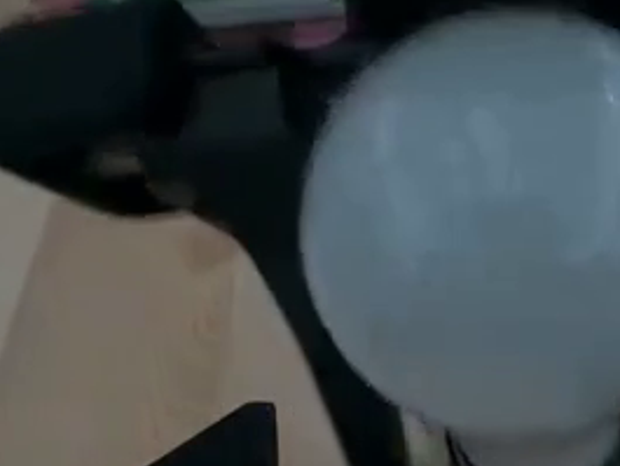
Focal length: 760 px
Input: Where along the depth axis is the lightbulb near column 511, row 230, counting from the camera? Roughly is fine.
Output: about 10 centimetres
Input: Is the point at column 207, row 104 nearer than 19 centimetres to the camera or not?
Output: yep
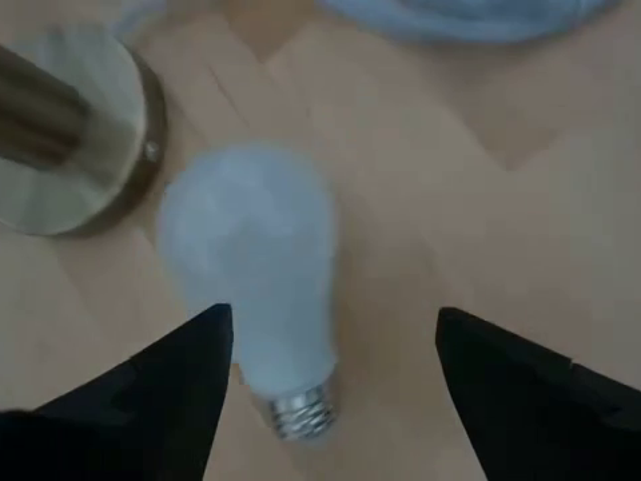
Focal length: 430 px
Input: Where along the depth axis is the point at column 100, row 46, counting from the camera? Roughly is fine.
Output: about 18 centimetres
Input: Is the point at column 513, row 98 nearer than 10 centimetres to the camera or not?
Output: nope
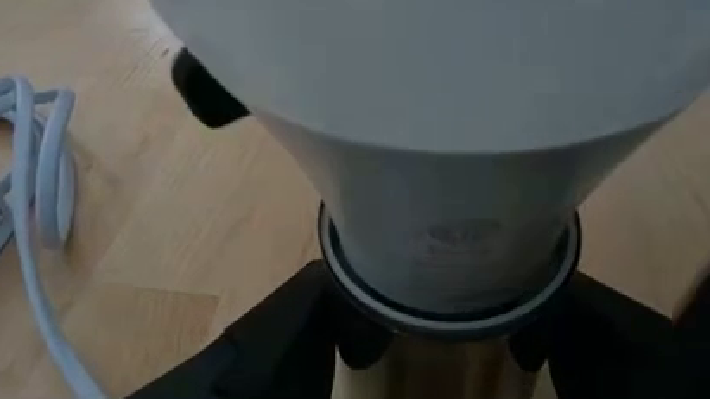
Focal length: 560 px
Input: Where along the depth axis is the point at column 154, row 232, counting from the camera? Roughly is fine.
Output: about 19 centimetres
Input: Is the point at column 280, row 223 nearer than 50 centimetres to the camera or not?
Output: yep
